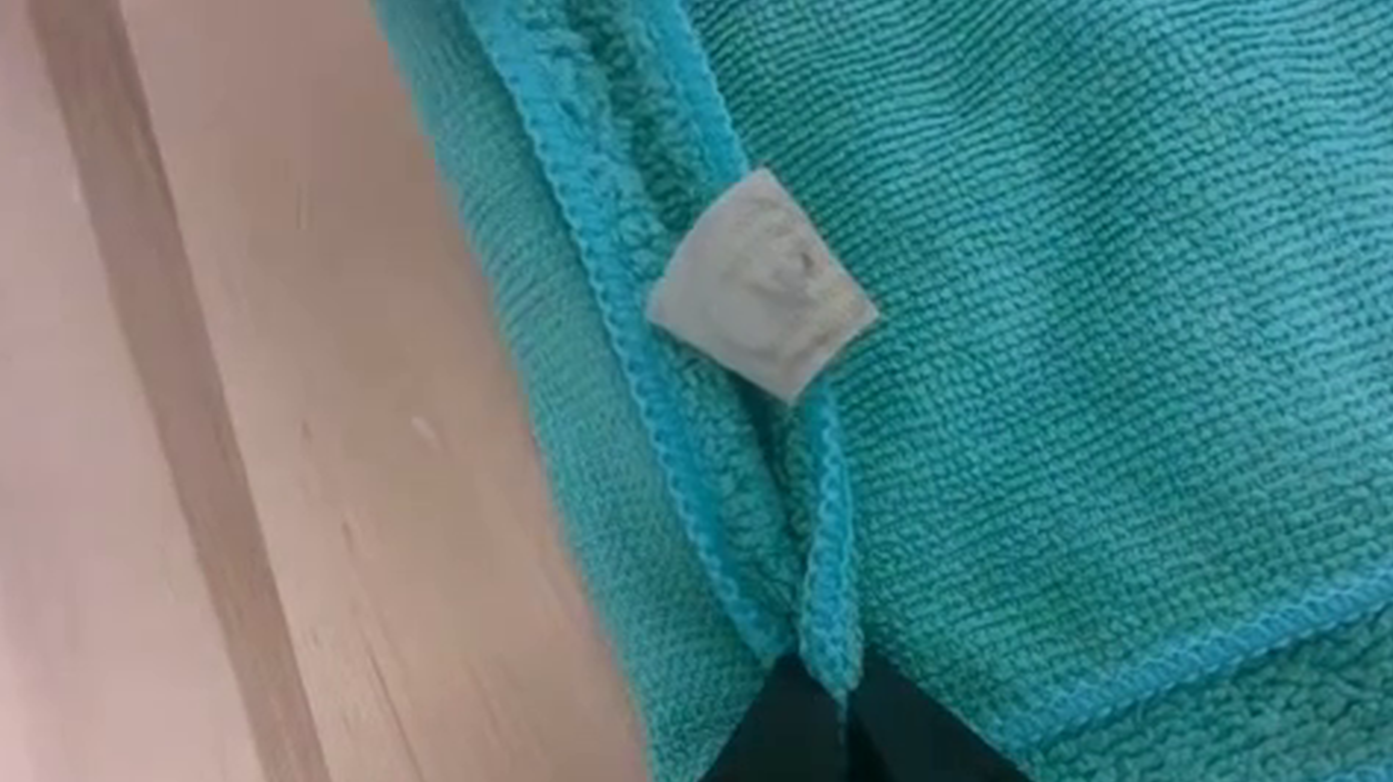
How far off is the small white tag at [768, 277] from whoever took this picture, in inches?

4.4 inches

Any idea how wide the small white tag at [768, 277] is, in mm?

22 millimeters

